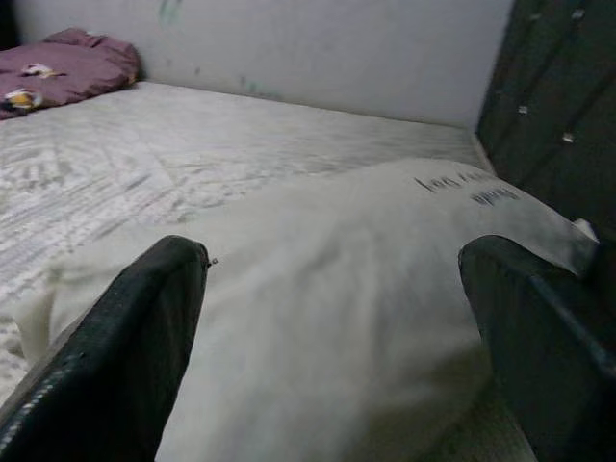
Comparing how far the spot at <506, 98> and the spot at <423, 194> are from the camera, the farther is the spot at <506, 98>.
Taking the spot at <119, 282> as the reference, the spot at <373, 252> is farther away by 24.5 cm.
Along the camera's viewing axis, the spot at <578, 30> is 65.5 cm out.
